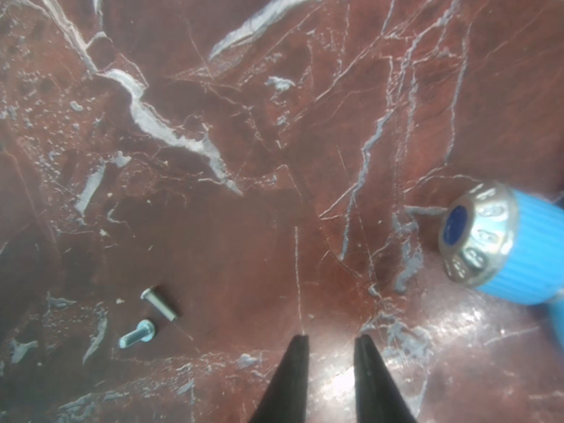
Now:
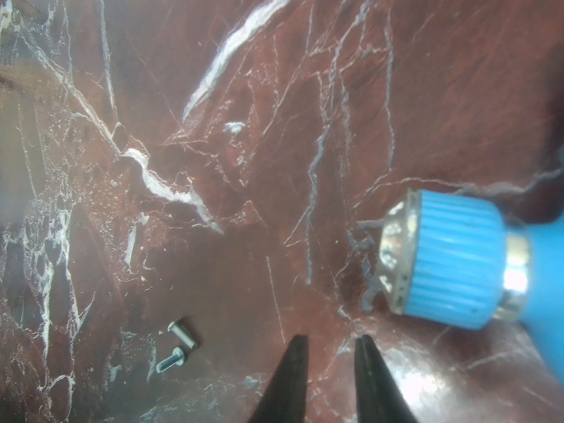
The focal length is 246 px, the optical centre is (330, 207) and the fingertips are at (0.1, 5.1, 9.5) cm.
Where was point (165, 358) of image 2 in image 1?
[129, 332]
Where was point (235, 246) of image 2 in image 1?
[256, 211]
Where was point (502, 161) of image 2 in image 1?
[540, 177]
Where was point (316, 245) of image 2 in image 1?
[357, 222]
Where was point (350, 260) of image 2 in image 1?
[390, 241]
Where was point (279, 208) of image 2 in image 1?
[321, 179]
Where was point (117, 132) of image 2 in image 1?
[97, 44]
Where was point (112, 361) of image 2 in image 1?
[20, 336]
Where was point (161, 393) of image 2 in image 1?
[104, 375]
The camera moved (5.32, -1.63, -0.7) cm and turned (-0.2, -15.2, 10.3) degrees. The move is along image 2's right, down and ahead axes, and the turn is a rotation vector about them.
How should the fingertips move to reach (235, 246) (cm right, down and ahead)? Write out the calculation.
Match in image 1: (256, 211)
Lens distortion: small
With the camera's turn undone = (256, 211) rotated by (0.2, 15.2, -10.3) degrees = (325, 217)
Shift in x = 325 − 235 = 90 px
Pixels from centre = 325 − 330 = -5 px
Depth = (focal length × move right − pixels from centre × move ahead) / shift = (246 × 5.32 − (-5) × (-0.7)) / 90 = (1308.72 − 3.5) / 90 = 1305.22 / 90 = 14.5 cm
Right of the camera = (x − centre x) × depth / focal length = (235 − 330) × 14.5 / 246 = -5.6 cm
Down from the camera = (y − centre y) × depth / focal length = (246 − 207) × 14.5 / 246 = 2.3 cm
From the fingertips = (right, down, depth) − fingertips = (-5.6, 2.3, 14.5) − (0.1, 5.1, 9.5) = (-5.7, -2.8, 5.0) cm
Between the fingers? no
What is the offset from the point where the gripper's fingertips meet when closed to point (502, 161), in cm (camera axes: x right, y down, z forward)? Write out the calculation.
Match in image 1: (540, 177)
Lens distortion: small
With the camera's turn undone = (540, 177) rotated by (0.2, 15.2, -10.3) degrees = (677, 109)
Shift in x = 677 − 502 = 175 px
Pixels from centre = 677 − 330 = 347 px
Depth = (focal length × move right − pixels from centre × move ahead) / shift = (246 × 5.32 − 347 × (-0.7)) / 175 = (1308.72 − (-242.9)) / 175 = 1551.62 / 175 = 8.9 cm
Right of the camera ≈ 6.3 cm
Down from the camera ≈ -1.5 cm
From the fingertips = (right, down, depth) − fingertips = (6.3, -1.5, 8.9) − (0.1, 5.1, 9.5) = (6.2, -6.6, -0.6) cm
Between the fingers? no
